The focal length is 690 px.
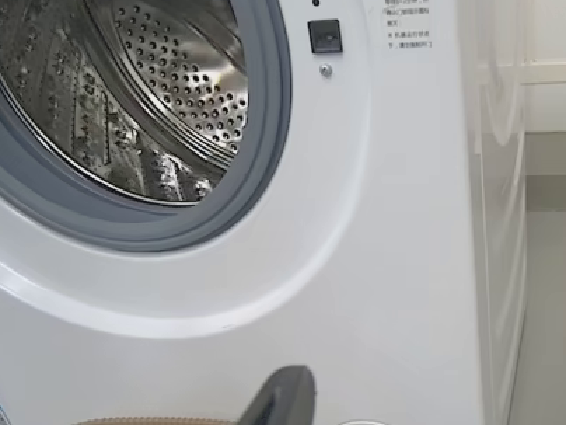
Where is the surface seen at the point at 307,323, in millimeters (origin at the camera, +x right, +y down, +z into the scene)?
(19, 88, 553)

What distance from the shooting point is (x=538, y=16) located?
3.816ft

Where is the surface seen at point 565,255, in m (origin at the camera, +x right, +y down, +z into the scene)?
(0.434, 0.065, 1.021)

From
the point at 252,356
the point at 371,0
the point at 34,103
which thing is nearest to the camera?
the point at 371,0

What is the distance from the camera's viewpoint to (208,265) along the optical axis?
0.590 metres

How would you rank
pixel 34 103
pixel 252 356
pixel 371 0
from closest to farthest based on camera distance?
pixel 371 0 < pixel 252 356 < pixel 34 103

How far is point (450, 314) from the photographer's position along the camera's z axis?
49.7cm

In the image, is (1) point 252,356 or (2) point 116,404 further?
(2) point 116,404

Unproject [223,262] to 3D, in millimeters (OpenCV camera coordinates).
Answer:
(-47, 42, 583)

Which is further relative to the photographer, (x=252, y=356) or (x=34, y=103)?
(x=34, y=103)

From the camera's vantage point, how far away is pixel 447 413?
54.0cm

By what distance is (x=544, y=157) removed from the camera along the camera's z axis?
3.889 feet

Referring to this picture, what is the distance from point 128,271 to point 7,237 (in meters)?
0.112

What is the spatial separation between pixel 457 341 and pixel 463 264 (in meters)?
0.068

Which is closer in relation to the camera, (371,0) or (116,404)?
(371,0)

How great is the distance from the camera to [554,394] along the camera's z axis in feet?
2.410

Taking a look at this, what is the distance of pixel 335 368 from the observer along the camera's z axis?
0.562 m

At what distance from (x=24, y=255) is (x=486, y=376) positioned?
1.348 feet

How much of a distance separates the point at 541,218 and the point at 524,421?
21.52 inches

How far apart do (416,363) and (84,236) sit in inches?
11.72

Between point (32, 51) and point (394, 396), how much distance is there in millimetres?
449

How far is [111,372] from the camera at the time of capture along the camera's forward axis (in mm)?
663

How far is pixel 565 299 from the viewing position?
913 millimetres
